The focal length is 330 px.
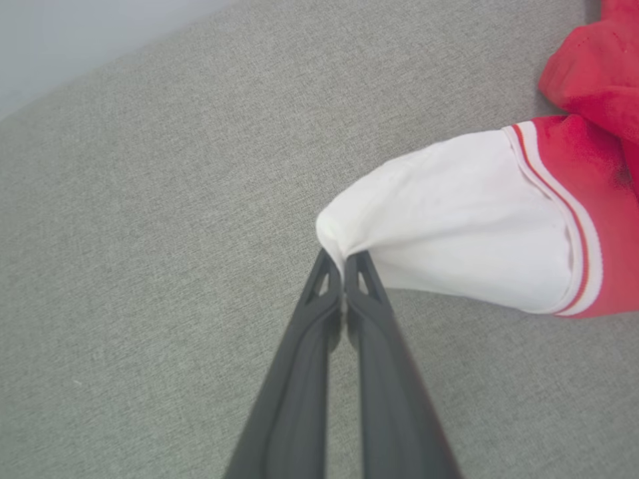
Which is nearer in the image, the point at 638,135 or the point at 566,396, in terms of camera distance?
the point at 638,135

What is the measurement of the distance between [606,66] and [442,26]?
4.70 inches

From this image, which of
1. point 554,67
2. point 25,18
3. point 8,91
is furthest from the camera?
point 8,91

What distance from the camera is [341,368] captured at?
0.177 metres

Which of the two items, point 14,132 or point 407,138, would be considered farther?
point 14,132

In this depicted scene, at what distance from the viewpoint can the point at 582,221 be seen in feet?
0.460

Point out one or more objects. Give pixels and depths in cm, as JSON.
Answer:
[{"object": "pale wall", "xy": [10, 46], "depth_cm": 40.9}]

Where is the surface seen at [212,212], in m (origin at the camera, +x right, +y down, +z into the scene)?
(-0.069, -0.018, 0.222)

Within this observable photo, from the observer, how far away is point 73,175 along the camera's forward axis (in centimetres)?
26.5

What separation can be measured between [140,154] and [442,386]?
258 mm

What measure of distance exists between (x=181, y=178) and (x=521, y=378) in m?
0.245

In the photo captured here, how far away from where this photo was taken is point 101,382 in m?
0.206

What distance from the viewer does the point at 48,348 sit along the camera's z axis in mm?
222

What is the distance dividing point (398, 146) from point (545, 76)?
0.107 metres

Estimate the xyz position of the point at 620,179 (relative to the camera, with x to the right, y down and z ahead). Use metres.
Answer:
(0.161, -0.032, 0.152)

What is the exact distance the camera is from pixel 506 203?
142 mm

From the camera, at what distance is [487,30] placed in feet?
0.723

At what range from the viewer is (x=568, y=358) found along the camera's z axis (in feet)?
0.521
